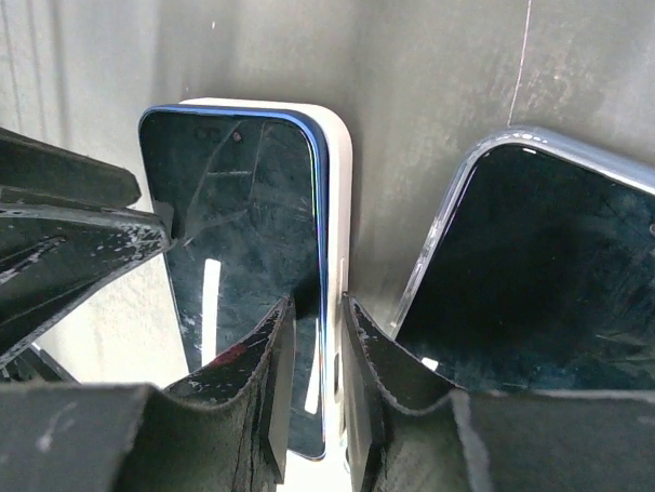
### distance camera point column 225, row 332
Estimated at 17.2 cm.

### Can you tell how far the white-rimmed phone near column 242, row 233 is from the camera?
I'd say 14.7 cm.

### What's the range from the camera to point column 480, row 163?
Roughly 10.5 cm.

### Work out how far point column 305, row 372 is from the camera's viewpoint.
15.6 cm, roughly.

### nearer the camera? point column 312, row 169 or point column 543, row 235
Point column 543, row 235.

